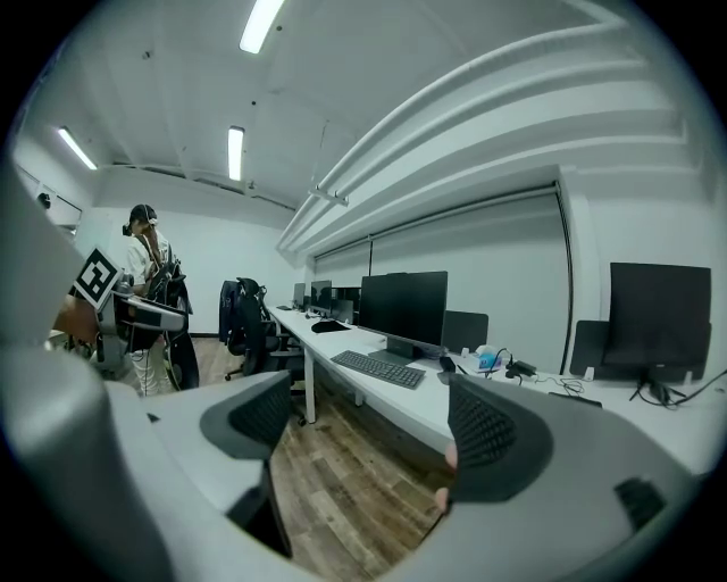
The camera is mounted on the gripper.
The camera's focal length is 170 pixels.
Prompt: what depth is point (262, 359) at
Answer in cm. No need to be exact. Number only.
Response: 130

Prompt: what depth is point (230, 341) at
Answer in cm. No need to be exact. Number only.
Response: 161

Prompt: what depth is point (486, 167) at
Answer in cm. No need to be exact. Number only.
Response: 80

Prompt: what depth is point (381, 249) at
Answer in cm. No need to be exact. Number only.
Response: 189

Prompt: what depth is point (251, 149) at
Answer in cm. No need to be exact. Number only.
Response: 216

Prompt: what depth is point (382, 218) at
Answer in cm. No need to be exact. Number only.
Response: 156

